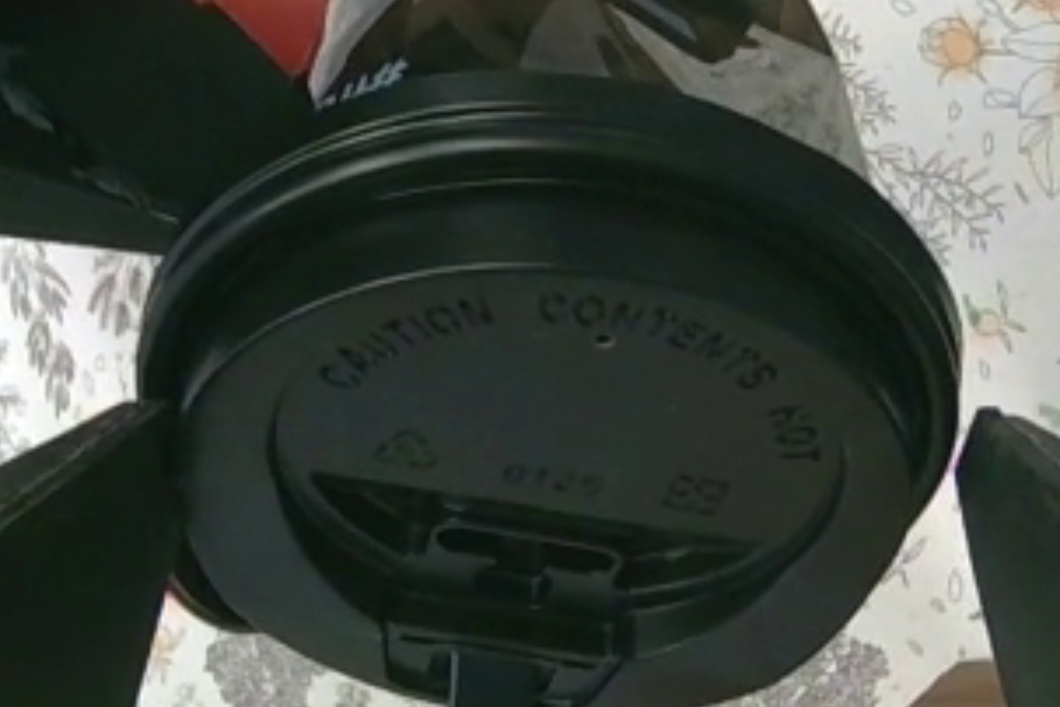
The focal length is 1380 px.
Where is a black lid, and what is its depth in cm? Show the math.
Position in the image: (561, 372)
Opposite edges: (180, 399), (953, 399)
Span in the image = 953 − 180 = 773 px
True span ≈ 7.6 cm
Depth = focal length × true span / span in the image = 1380 × 7.6 / 773 = 13.6 cm
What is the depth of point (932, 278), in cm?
13.5
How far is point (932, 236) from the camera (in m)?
0.446
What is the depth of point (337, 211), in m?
0.125
